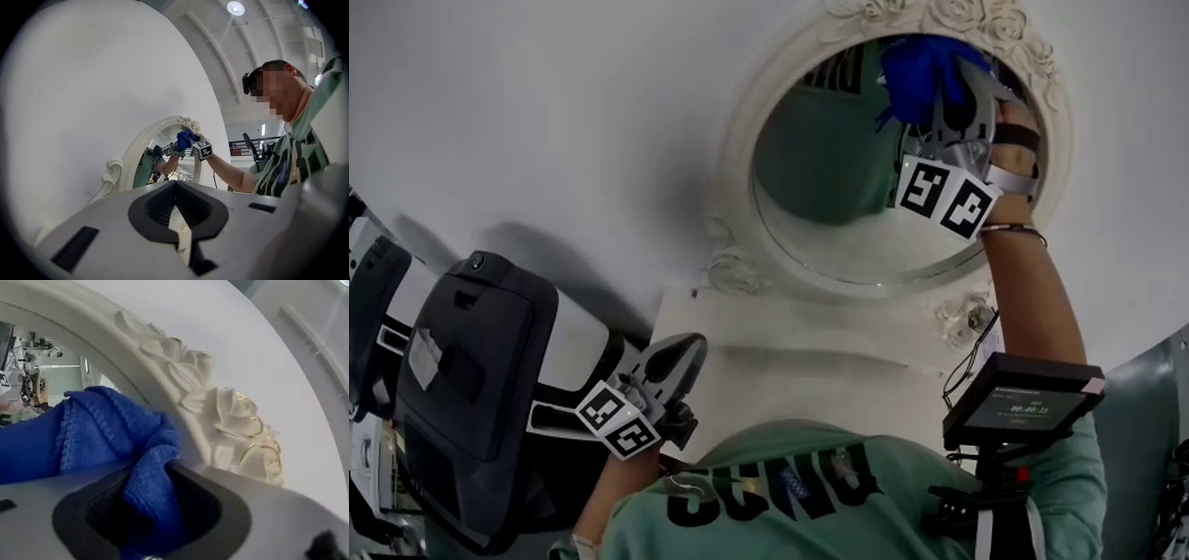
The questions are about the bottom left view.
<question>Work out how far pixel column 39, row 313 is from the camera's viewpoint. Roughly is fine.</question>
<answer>Close to 10 centimeters.</answer>
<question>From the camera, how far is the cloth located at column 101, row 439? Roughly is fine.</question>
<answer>The camera is 10 centimeters from the cloth located at column 101, row 439.</answer>
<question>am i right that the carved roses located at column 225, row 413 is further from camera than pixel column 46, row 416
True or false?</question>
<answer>true</answer>
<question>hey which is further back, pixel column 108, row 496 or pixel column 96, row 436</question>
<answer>Pixel column 96, row 436, I'd say.</answer>
